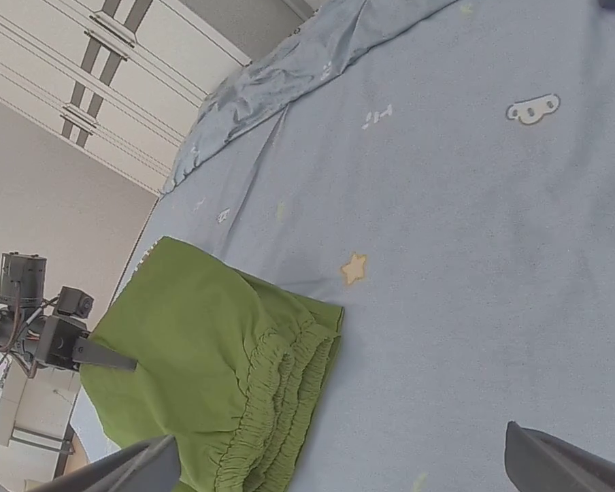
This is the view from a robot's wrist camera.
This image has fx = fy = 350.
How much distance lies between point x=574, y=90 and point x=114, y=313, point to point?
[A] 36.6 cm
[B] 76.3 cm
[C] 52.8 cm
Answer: [C] 52.8 cm
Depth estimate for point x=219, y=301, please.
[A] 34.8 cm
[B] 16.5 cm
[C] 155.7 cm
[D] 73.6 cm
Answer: [A] 34.8 cm
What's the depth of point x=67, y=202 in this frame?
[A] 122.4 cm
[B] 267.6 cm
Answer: [B] 267.6 cm
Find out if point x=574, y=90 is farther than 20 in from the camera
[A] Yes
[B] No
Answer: [B] No
